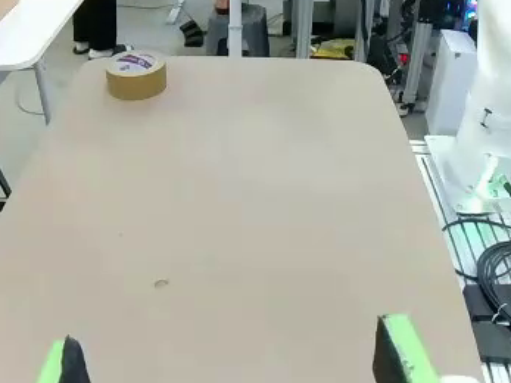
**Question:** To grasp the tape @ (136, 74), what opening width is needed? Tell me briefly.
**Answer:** Edge to edge, the tape @ (136, 74) spans 4.1 inches.

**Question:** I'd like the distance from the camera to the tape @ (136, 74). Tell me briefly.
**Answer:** The distance between the lens and the tape @ (136, 74) is 35.9 inches.

